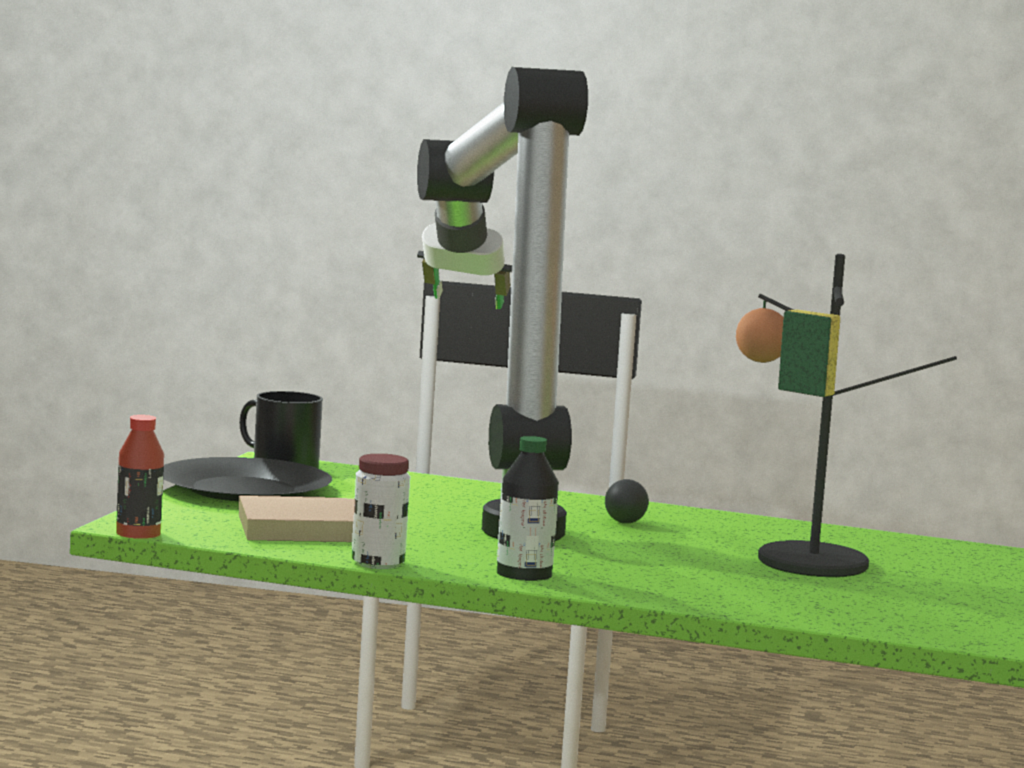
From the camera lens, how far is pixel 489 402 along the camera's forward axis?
17.748 ft

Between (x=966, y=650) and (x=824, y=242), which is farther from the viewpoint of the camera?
(x=824, y=242)

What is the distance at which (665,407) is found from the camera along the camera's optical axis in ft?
17.51

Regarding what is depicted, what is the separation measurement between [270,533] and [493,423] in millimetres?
311

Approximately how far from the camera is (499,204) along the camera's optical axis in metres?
5.34

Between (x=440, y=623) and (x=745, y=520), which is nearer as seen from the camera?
(x=745, y=520)

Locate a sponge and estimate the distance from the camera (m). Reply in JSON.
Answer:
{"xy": [809, 352], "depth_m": 2.713}

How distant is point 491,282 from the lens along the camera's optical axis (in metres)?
5.37

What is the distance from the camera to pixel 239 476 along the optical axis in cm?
317.5

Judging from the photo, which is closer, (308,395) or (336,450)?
(308,395)

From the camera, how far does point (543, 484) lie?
2730 millimetres

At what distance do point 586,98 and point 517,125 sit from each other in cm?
8.9

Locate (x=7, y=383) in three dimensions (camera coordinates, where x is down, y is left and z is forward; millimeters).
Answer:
(-1, 1176, 5613)

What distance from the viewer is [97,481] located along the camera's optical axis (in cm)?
561.0

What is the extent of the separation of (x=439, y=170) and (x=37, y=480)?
2.79 meters

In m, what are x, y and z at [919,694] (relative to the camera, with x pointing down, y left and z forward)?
(0.655, -0.860, 5.079)

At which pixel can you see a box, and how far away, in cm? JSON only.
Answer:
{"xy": [297, 518], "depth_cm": 286.0}

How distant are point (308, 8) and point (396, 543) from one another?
2.81m

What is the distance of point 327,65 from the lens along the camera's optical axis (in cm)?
535.8
